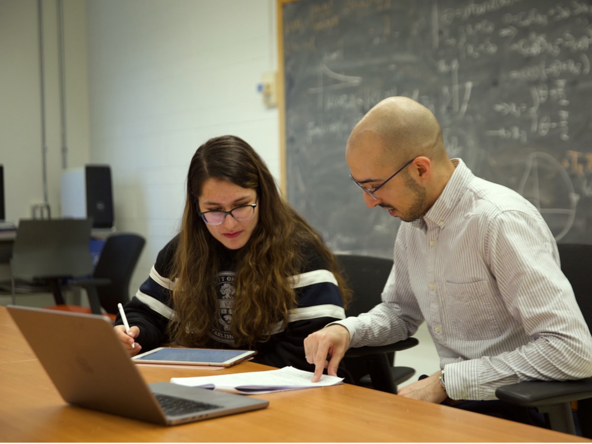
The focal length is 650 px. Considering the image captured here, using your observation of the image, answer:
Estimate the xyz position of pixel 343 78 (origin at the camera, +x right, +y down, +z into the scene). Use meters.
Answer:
(0.27, -0.80, 3.62)

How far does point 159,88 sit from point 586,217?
328 centimetres

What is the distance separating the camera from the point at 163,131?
485 centimetres

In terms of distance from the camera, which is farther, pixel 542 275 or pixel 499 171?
pixel 499 171

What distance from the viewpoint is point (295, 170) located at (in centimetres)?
392

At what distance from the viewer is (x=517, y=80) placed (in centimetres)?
290

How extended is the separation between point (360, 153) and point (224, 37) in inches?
123

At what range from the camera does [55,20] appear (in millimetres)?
5495

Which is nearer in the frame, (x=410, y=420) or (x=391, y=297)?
(x=410, y=420)

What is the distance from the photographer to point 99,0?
215 inches

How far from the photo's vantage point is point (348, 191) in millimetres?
3638

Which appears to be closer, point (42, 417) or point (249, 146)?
point (42, 417)

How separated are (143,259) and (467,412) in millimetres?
4351

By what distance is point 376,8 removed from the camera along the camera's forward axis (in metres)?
3.44

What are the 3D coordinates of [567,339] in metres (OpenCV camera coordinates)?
(0.52, 0.22, 1.23)

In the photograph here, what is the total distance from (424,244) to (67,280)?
3132mm

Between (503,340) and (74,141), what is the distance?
489cm

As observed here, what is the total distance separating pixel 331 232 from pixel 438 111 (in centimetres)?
96

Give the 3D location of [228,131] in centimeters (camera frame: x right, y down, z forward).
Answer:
(-45, -61, 436)

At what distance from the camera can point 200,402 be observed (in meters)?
1.04

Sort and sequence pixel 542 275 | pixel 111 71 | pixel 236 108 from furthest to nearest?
pixel 111 71, pixel 236 108, pixel 542 275

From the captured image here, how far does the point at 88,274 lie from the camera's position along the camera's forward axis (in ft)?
13.1

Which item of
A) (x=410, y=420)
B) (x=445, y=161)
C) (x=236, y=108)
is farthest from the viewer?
(x=236, y=108)
